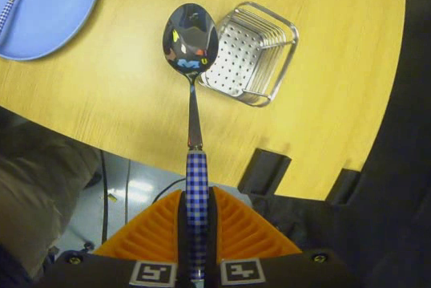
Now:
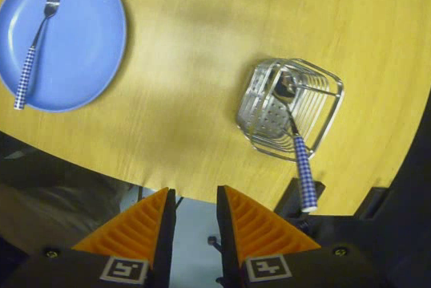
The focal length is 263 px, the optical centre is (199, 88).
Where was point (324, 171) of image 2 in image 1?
[289, 143]
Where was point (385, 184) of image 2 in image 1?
[356, 166]
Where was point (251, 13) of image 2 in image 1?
out of view
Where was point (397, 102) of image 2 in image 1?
[362, 77]
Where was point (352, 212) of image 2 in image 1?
[323, 197]
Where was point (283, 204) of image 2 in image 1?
[248, 179]
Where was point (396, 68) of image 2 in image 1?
[359, 44]
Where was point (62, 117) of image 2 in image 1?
[28, 70]
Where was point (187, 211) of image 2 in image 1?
hidden
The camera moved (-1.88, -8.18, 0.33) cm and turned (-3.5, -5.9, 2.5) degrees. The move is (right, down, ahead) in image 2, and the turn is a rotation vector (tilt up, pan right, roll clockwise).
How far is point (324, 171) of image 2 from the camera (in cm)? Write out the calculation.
Same point in image 1: (289, 143)
Lens distortion: too large to triangulate
Depth by eye ≈ 35.0 cm
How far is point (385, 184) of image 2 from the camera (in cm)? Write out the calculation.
Same point in image 1: (356, 166)
Lens distortion: too large to triangulate
Depth by eye ≈ 35.9 cm
